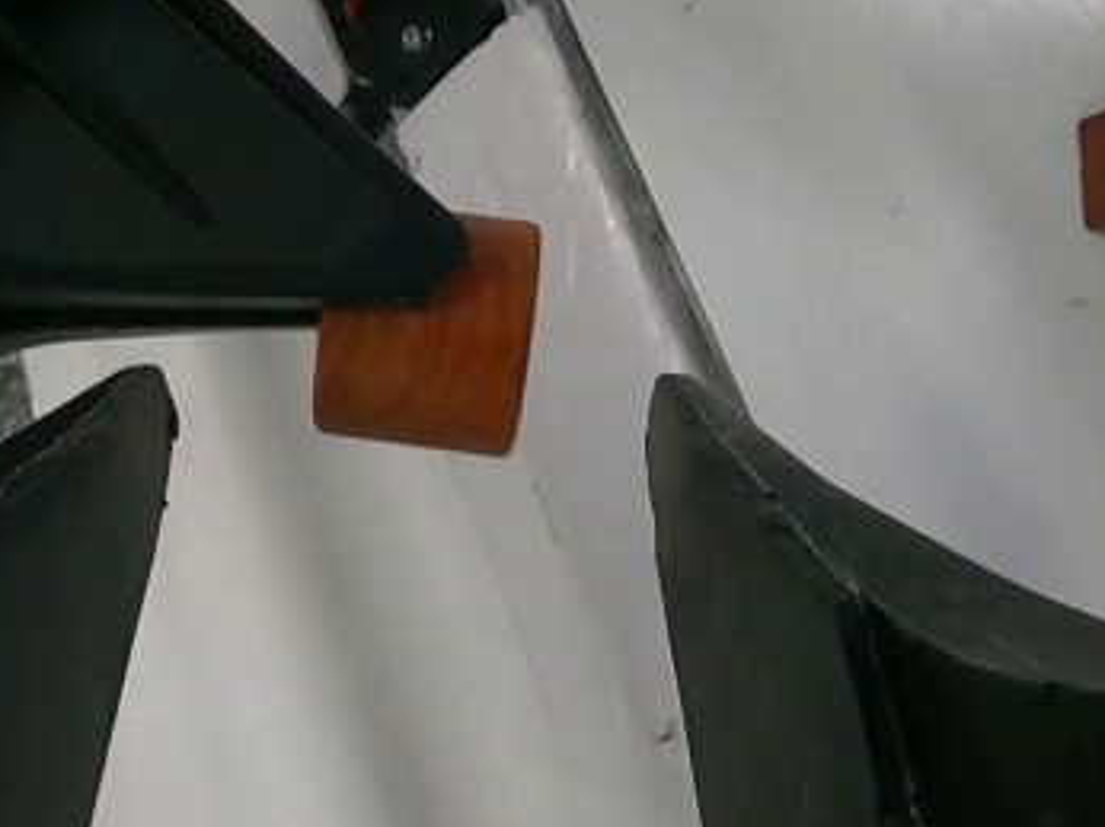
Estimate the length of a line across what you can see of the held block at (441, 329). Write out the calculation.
Physical span ≈ 3.0 cm
Edge pixels: (323, 315), (532, 341)
Span in the image = √((532 − 323)² + (341 − 315)²) = 211 px
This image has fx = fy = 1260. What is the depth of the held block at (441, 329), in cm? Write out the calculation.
Depth = focal length × physical span ÷ span in the image = 1260 × 3.0 ÷ 211 = 17.9 cm
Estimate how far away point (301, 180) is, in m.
0.18
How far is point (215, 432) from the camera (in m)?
0.68
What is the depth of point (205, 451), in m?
0.68
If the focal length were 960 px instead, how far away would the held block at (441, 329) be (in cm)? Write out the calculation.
Depth = focal length × physical span ÷ span in the image = 960 × 3.0 ÷ 211 = 13.6 cm
